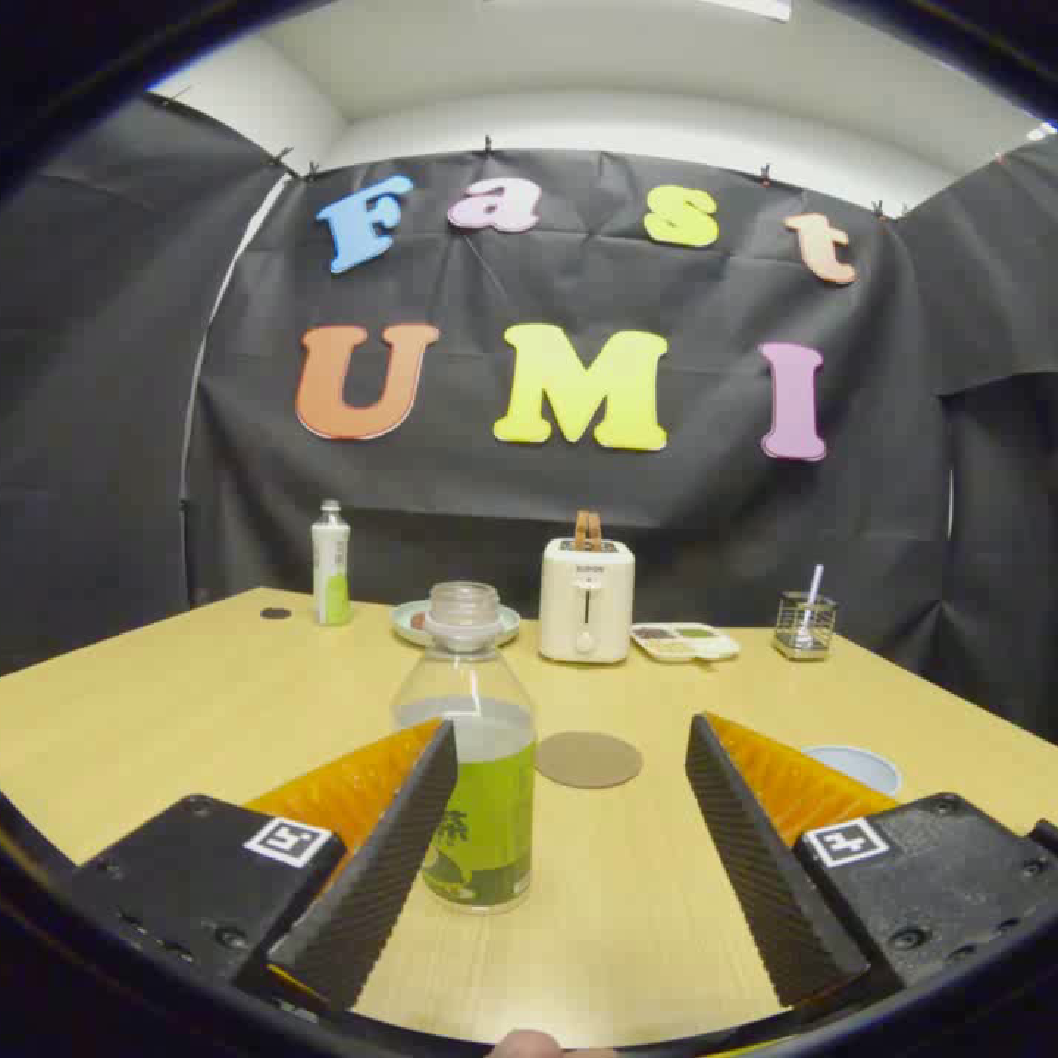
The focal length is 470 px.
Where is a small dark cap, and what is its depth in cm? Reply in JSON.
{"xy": [274, 612], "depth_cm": 66.9}
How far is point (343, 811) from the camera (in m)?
0.083
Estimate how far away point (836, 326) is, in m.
0.880
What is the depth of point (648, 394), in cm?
89.2
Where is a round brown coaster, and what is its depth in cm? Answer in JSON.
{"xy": [588, 761], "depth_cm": 35.8}
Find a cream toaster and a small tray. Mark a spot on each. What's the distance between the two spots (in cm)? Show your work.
Cream toaster: at (588, 598), depth ~ 60.0 cm
Small tray: at (684, 641), depth ~ 68.7 cm
Offset in the image plane ~ 17.1 cm
Depth offset = 68.7 - 60.0 = 8.7 cm
Straight-line distance = sqrt(offset in the image plane**2 + depth offset**2) = sqrt(17.1**2 + 8.7**2) = 19.2 cm
